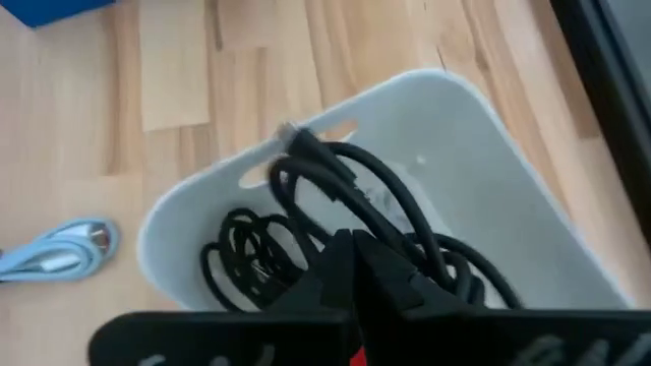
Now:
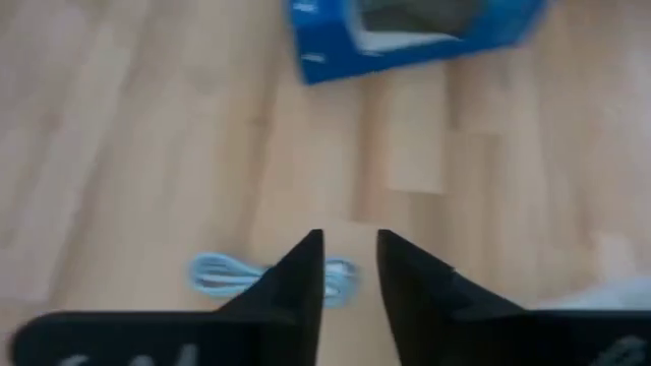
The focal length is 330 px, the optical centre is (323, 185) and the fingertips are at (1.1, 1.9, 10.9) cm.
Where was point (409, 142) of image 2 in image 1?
[166, 73]
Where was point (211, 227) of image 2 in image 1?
out of view
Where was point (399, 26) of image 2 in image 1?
out of view
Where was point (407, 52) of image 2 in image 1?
out of view
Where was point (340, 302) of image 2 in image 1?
[82, 272]
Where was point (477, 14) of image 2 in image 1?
out of view
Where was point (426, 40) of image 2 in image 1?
out of view
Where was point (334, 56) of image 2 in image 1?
out of view
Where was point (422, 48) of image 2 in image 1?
out of view
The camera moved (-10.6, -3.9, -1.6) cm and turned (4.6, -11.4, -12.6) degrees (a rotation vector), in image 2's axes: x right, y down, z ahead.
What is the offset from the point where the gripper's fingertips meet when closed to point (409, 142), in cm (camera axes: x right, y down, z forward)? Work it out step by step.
Match in image 1: (166, 73)
Lens distortion: small
With the camera's turn undone = (166, 73) rotated by (-4.6, 11.4, 12.6) degrees = (265, 86)
Shift in x = 265 − 409 = -144 px
Pixels from centre = 265 − 323 = -58 px
Depth = (focal length × move right − pixels from centre × move ahead) / shift = (330 × (-10.6) − (-58) × (-1.6)) / (-144) = (-3498 − 92.8) / (-144) = -3590.8 / (-144) = 24.9 cm
Right of the camera = (x − centre x) × depth / focal length = (409 − 323) × 24.9 / 330 = 6.5 cm
Down from the camera = (y − centre y) × depth / focal length = (142 − 185) × 24.9 / 330 = -3.2 cm
Offset = (right, down, depth) − fingertips = (6.5, -3.2, 24.9) − (1.1, 1.9, 10.9) = (5.4, -5.1, 14.0) cm
If I closed now, would that point be between the fingertips? no
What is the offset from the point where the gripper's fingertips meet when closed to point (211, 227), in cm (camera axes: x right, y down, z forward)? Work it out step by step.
Match in image 1: out of view, so can't triangulate
Depth by eye ≈ 23.9 cm
Right of the camera = (x − centre x) × depth / focal length = (211 − 323) × 23.9 / 330 = -8.1 cm
Down from the camera = (y − centre y) × depth / focal length = (227 − 185) × 23.9 / 330 = 3.0 cm
Offset = (right, down, depth) − fingertips = (-8.1, 3.0, 23.9) − (1.1, 1.9, 10.9) = (-9.2, 1.1, 13.0) cm
If I closed now, would that point be between the fingertips? no
